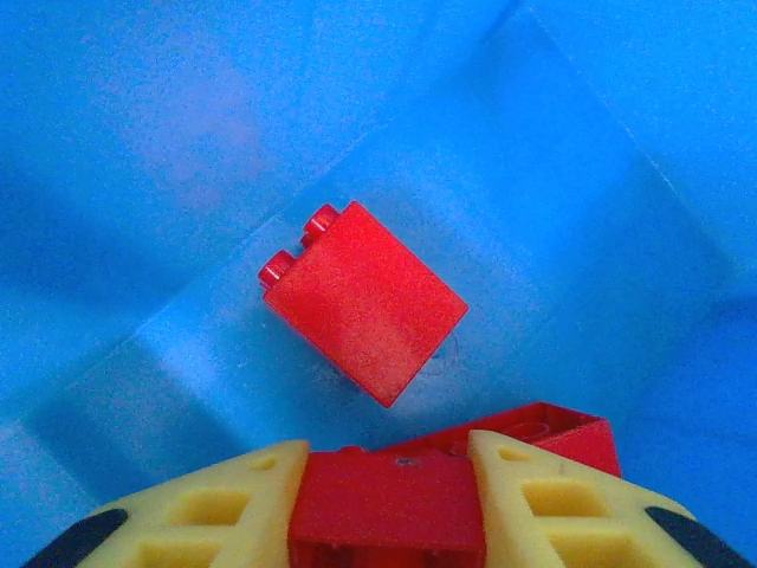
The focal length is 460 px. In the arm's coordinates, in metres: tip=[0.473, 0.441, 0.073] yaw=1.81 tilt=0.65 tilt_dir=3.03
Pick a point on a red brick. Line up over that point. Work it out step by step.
Red brick: pixel (385, 521)
Spot straight below the gripper: (385, 459)
Gap right in the picture ≈ -0.006 m
Gap up in the picture ≈ -0.004 m
Picture right, in the arm's axes = (cos(yaw), sin(yaw)) = (cos(1.81), sin(1.81)) = (-0.237, 0.972)
Picture up, in the arm's axes = (-sin(yaw), cos(yaw)) = (-0.972, -0.237)
Move = gap right · picture right + gap up · picture up = -0.006 · (-0.237, 0.972) + (-0.004) · (-0.972, -0.237) = (0.005, -0.005) m
Goal = tip + move = (0.473, 0.441) + (0.005, -0.005) = (0.478, 0.436) m
Length of the move = √(0.005² + (-0.005)²) = 0.007 m
Lined up before moving (within 0.02 m)? 0.007 < 0.02, so yes
